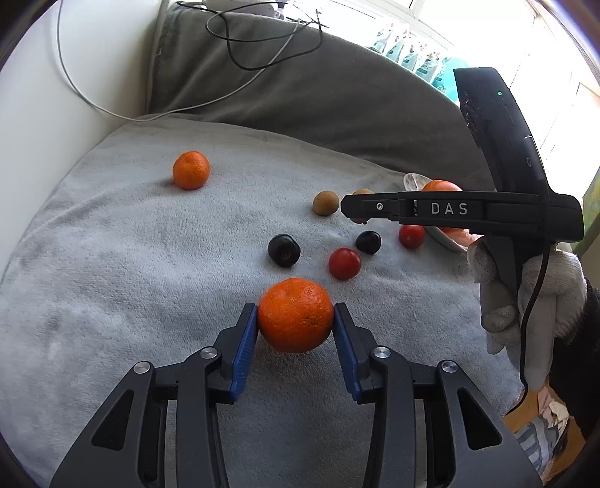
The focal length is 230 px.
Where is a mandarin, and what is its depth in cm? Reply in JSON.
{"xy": [294, 316], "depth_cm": 10.1}
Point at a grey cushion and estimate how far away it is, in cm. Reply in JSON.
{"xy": [131, 262], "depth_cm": 12.7}
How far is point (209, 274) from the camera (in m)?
0.143
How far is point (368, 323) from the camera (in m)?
0.153
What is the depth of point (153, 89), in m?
0.260
